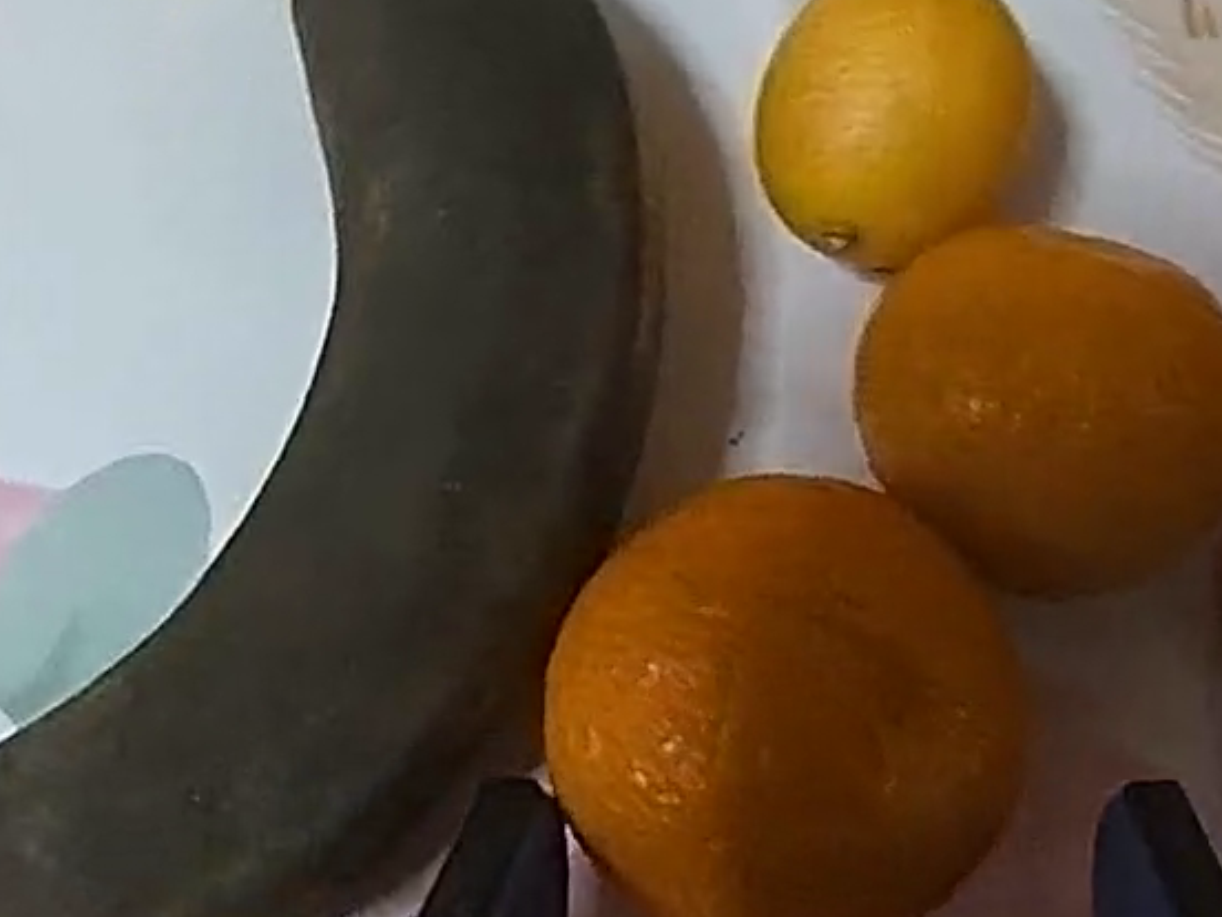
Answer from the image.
Is the blackened banana farther from the left or right edge of the photo?
right
Tracing a straight line with your finger from the blackened banana toward the large orange at pixel <789, 714>, do you move left or right?
right
